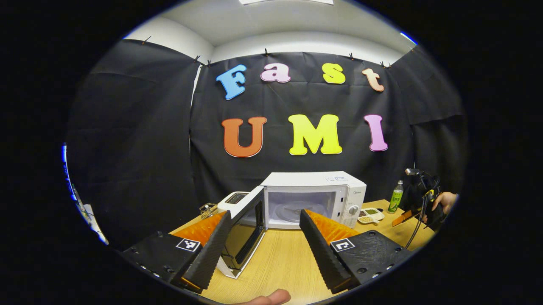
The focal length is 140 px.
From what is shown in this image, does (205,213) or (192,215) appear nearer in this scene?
(205,213)

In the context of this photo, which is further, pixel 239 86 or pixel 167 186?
pixel 239 86

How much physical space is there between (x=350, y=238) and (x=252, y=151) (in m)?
0.855

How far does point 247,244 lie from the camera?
32.2 centimetres

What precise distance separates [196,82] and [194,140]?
62.7 centimetres

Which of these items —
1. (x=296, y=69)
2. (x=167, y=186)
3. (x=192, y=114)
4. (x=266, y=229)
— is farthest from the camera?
(x=192, y=114)

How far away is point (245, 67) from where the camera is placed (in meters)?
0.911

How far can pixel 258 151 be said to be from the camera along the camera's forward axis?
0.896 meters

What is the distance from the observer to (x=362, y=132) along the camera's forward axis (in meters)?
0.776

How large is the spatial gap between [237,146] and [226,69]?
80.9 centimetres

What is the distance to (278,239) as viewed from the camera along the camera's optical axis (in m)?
0.428

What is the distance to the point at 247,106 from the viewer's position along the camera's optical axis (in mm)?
915

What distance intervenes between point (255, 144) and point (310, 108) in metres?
0.475

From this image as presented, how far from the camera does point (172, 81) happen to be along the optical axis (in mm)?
697

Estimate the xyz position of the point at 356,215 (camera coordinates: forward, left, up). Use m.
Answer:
(0.413, -0.350, -0.280)

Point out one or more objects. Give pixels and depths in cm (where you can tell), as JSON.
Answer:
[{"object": "wooden table", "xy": [284, 258]}, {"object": "small wire basket", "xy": [208, 210]}, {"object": "glass turntable", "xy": [292, 212]}, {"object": "white toaster", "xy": [234, 199], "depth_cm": 54.7}, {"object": "microwave oven", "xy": [314, 199]}]

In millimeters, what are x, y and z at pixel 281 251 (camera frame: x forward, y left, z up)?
(353, -38, -380)

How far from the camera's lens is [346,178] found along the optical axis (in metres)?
0.513
